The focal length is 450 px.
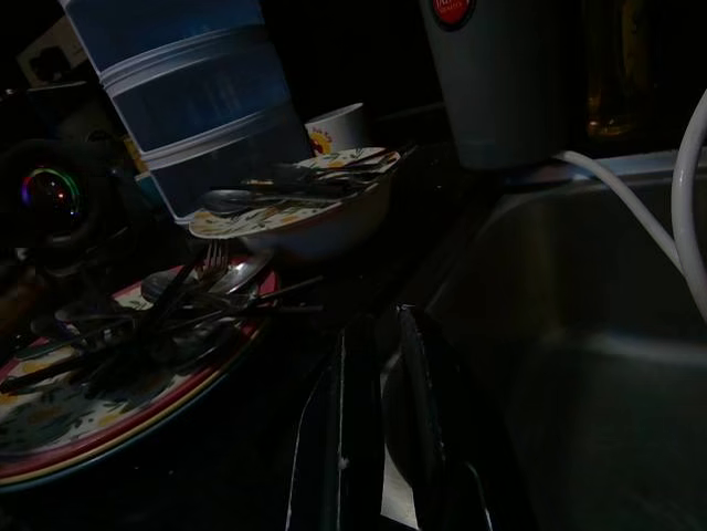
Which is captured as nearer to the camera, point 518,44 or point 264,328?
point 264,328

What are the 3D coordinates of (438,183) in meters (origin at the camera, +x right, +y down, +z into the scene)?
(0.091, -0.079, 0.471)

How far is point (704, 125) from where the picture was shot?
0.854 feet

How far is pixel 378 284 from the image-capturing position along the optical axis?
302mm

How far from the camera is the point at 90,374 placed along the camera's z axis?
0.869 feet

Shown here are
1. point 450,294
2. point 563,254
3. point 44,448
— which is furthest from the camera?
point 563,254

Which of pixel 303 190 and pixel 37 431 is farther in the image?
pixel 303 190

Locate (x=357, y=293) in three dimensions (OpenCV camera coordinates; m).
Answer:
(0.004, 0.024, 0.298)

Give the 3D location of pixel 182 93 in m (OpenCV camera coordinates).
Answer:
(-0.209, -0.202, 0.551)

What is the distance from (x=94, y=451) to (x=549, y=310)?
0.395 meters

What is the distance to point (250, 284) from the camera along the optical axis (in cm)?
30.5

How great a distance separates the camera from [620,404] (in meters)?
0.392

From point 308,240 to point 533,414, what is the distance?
0.259 metres

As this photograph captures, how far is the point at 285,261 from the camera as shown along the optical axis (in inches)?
13.74

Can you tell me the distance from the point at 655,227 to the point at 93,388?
0.425m

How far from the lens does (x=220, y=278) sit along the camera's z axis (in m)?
0.328

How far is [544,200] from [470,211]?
7.9 cm

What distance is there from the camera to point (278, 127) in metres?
0.603

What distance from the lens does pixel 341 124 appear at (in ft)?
1.915

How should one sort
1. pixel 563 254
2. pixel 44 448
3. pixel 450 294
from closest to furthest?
pixel 44 448
pixel 450 294
pixel 563 254

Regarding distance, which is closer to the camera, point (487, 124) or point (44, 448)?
point (44, 448)

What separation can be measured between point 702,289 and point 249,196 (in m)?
0.327

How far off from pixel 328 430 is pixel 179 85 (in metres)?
0.568
